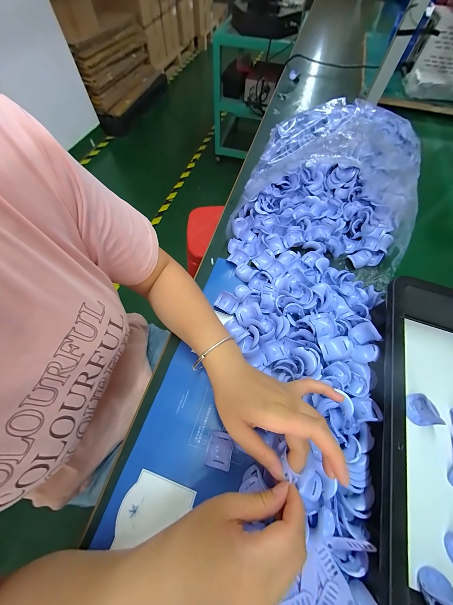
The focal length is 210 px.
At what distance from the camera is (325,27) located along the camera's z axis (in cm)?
131.5

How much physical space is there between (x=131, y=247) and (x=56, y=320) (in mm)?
118

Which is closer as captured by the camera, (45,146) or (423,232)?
(45,146)

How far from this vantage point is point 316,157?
1.462 feet

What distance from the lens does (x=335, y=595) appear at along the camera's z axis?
0.680 feet

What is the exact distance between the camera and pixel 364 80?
785 millimetres

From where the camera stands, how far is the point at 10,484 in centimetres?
16.9

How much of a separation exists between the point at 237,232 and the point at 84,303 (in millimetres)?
311

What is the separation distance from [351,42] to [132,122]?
1815 millimetres

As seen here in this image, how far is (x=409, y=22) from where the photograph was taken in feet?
1.754

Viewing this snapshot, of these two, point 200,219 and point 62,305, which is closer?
point 62,305

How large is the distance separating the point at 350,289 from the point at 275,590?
34.0 cm

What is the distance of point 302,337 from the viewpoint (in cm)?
31.4

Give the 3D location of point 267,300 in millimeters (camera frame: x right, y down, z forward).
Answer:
(66, -3, 346)

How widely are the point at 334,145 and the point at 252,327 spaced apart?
16.47 inches

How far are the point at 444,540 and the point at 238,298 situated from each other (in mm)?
362

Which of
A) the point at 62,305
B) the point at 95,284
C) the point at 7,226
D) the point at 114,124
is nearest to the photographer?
the point at 7,226

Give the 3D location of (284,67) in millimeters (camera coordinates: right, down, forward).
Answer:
(238, -953, 864)

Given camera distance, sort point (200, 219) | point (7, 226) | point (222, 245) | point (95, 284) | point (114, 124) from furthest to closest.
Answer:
point (114, 124), point (200, 219), point (222, 245), point (95, 284), point (7, 226)

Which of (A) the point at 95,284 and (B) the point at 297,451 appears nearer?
(B) the point at 297,451

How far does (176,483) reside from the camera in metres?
0.253

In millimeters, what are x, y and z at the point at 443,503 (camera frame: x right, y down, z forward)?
(249, 230, 244)

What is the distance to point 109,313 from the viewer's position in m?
0.238
